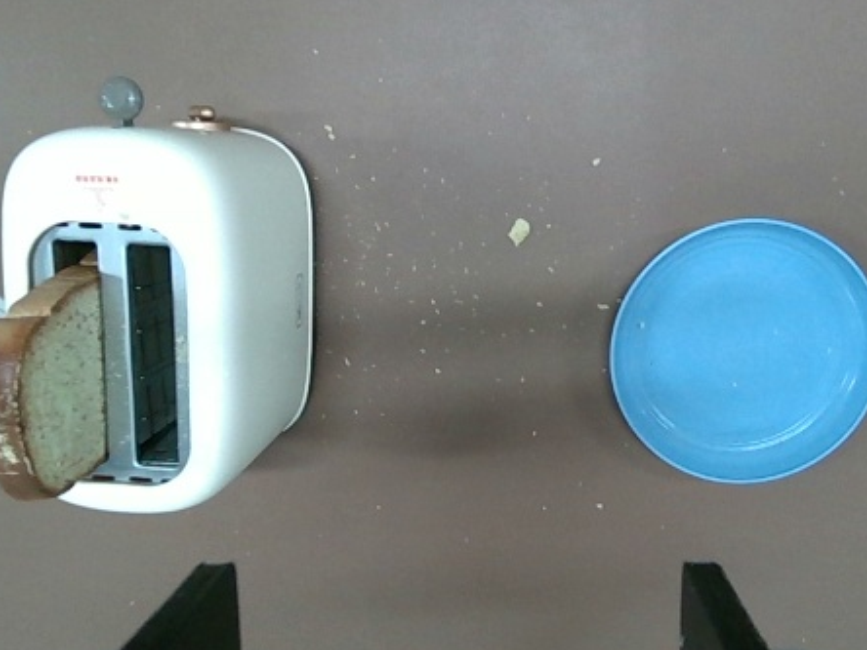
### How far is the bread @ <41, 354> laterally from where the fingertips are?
21.8 cm left

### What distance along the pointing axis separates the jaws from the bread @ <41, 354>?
20.3 cm

